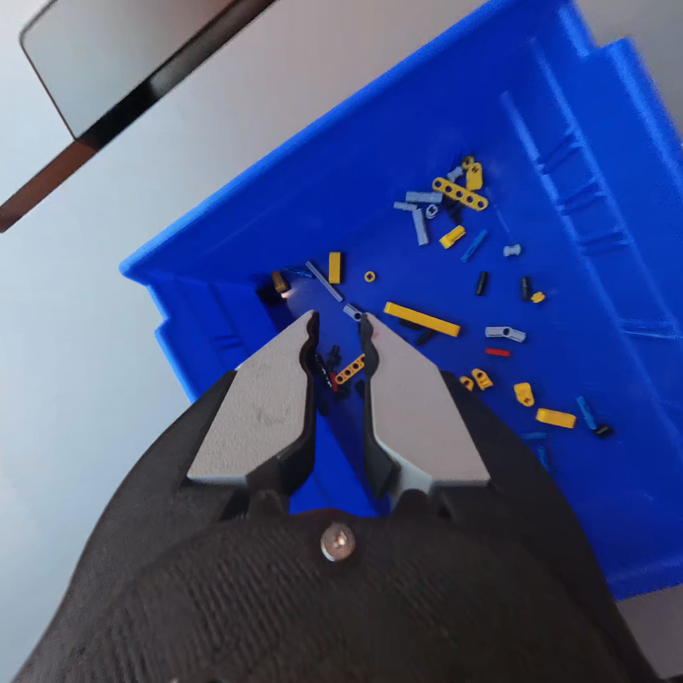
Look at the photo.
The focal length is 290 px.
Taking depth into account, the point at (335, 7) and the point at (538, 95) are 17 centimeters apart.
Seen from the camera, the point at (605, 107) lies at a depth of 11 centimeters.
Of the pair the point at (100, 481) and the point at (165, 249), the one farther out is the point at (100, 481).
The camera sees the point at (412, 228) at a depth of 21 centimeters.
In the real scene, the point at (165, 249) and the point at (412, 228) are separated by 16 centimeters, point to point.
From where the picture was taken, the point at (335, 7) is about 20 centimeters away.
